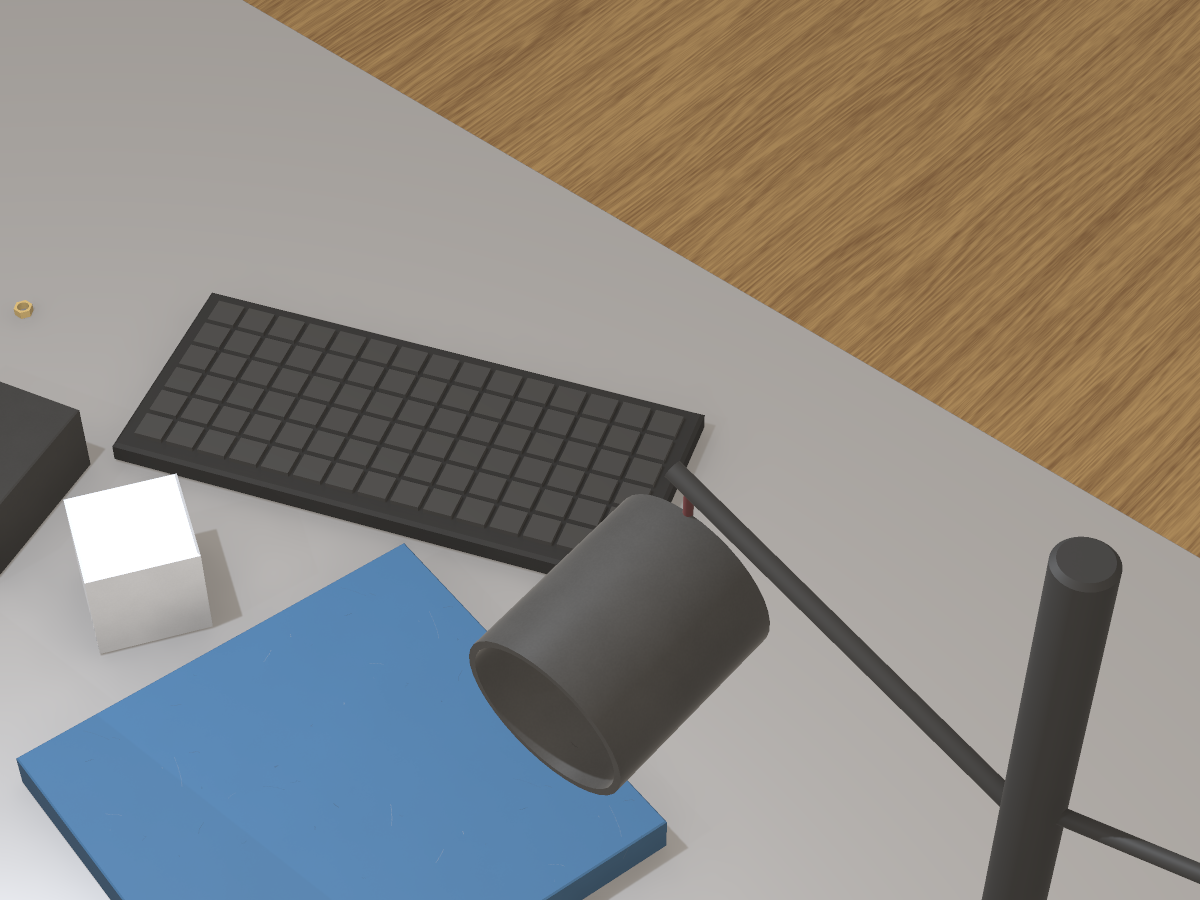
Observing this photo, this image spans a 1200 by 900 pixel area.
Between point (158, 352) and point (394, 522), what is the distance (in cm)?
20.1

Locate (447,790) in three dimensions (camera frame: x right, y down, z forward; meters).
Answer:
(-0.074, 0.166, 1.267)

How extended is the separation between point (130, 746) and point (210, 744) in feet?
0.129

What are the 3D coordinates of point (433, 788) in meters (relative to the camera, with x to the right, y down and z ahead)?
(-0.081, 0.165, 1.268)

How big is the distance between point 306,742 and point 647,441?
269mm

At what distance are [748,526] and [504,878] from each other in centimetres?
27.2

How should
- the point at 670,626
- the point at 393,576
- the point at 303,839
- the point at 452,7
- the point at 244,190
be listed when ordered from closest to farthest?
1. the point at 670,626
2. the point at 303,839
3. the point at 393,576
4. the point at 244,190
5. the point at 452,7

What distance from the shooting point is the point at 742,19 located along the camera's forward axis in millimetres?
3168

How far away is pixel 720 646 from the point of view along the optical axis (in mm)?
923

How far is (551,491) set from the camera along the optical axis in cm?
140.6

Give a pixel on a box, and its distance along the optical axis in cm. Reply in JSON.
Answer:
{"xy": [332, 768], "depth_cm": 127.6}

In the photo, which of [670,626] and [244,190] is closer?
[670,626]

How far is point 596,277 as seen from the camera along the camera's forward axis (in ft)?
5.070

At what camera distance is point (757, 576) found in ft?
4.553

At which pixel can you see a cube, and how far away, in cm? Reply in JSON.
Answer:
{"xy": [139, 563], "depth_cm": 131.5}

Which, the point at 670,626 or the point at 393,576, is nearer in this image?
the point at 670,626

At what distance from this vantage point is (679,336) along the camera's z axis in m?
1.512

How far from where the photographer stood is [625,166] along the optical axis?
2983 mm

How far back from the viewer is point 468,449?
4.682ft
